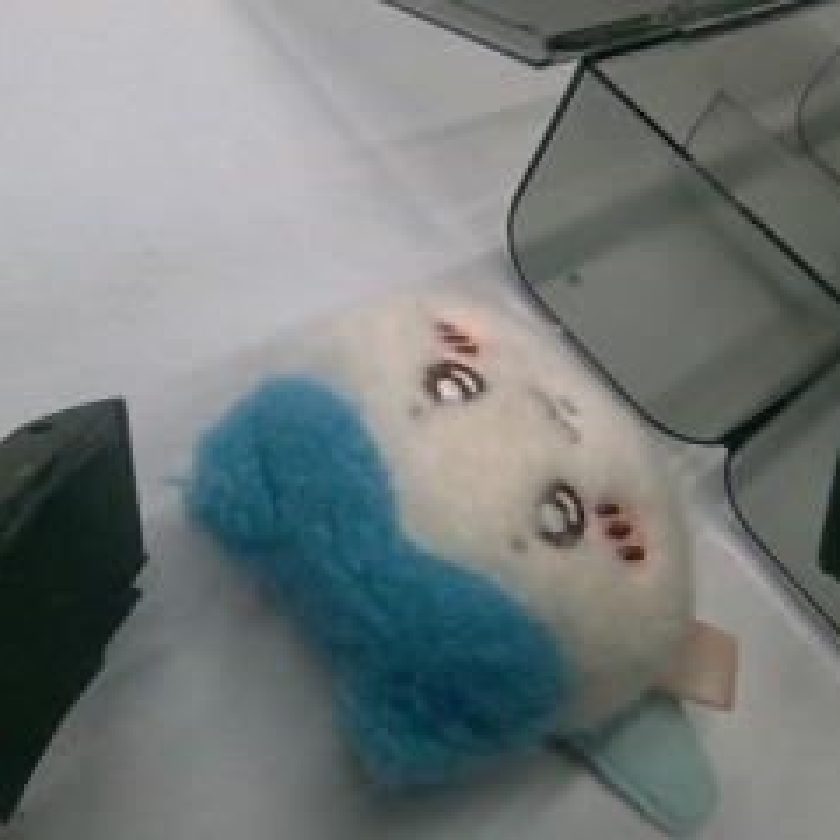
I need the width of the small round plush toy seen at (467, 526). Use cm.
5.1 cm
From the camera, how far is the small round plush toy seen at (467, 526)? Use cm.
8.4 cm
